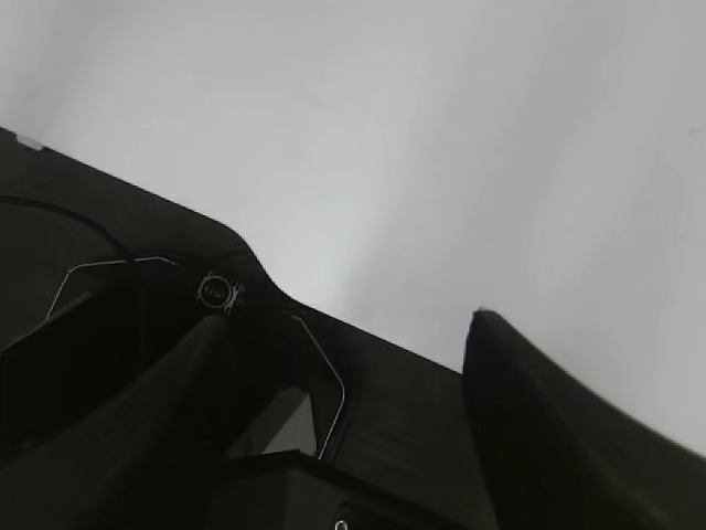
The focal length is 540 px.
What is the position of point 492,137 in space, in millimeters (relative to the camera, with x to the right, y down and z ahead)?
(78, -61, 310)

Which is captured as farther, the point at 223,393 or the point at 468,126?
the point at 468,126

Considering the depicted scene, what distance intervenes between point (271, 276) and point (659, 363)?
0.217 m

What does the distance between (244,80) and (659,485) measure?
0.314m

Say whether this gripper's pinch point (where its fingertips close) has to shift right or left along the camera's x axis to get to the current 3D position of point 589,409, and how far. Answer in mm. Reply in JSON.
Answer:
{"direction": "right", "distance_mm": 36}

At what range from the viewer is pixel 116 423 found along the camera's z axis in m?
0.078

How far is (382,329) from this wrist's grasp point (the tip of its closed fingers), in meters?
0.189

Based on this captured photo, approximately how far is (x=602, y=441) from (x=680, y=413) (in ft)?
0.857

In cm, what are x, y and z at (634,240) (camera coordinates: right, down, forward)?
(15.2, -0.3, 29.7)

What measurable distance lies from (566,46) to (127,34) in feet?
0.868

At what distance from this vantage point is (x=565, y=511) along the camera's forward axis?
0.238ft

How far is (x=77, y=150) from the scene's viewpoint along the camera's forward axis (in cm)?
33.9

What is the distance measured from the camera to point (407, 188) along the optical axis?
1.031 ft

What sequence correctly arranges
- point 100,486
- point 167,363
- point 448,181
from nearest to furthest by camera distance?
1. point 100,486
2. point 167,363
3. point 448,181

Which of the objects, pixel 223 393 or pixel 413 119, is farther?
pixel 413 119

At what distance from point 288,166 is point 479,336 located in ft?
0.767

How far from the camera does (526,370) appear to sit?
9.3 centimetres

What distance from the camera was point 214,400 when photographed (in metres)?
0.105

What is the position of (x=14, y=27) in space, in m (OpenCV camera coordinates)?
(-0.220, -0.141, 0.352)

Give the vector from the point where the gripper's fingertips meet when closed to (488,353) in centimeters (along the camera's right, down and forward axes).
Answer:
(2.6, -0.5, -1.8)

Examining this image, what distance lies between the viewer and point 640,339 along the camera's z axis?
0.960 feet

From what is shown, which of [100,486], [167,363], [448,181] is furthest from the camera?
[448,181]

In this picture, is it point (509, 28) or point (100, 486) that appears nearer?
point (100, 486)

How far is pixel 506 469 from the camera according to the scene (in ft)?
0.317

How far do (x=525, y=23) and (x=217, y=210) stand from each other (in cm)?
20.9

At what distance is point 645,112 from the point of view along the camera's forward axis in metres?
0.301

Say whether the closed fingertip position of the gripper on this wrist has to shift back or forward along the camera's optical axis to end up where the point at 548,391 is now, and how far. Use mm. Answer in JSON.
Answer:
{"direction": "back", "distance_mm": 34}
